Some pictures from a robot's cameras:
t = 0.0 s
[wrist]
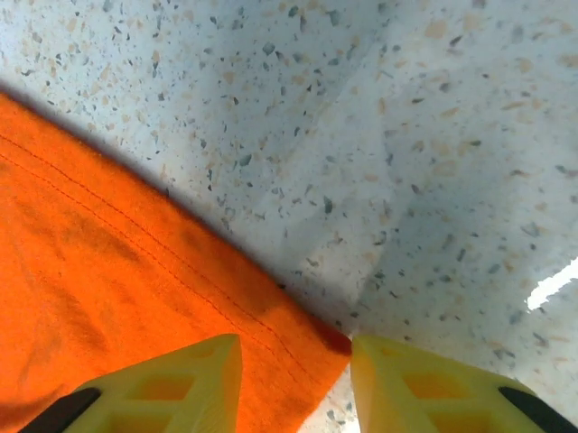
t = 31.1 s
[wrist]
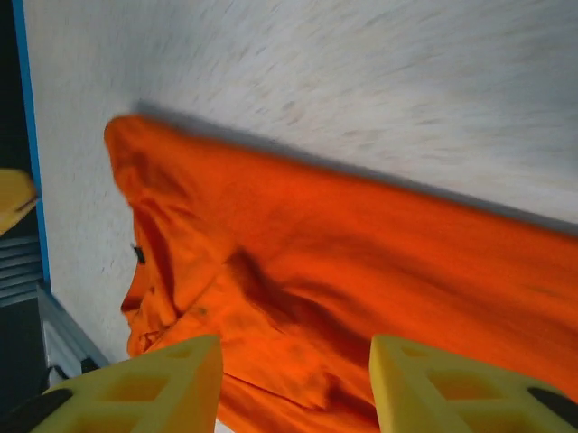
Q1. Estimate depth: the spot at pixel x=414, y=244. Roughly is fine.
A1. 161mm

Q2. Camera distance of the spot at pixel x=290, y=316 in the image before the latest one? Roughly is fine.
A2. 100mm

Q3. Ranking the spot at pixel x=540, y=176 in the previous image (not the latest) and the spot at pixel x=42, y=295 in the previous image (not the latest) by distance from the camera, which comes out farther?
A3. The spot at pixel x=42, y=295 in the previous image (not the latest)

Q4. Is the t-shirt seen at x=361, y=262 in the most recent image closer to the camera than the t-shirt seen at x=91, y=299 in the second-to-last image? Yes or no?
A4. No

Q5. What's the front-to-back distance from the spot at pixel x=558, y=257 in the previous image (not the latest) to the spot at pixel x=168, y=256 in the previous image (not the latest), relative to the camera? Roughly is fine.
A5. 34mm

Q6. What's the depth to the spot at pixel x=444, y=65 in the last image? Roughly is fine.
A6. 144mm

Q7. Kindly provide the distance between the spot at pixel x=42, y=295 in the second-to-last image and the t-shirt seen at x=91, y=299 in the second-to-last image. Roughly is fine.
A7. 25mm

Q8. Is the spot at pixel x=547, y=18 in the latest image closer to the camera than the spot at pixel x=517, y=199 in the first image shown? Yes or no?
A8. No

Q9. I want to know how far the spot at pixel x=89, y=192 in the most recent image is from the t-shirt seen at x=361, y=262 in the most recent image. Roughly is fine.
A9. 356mm

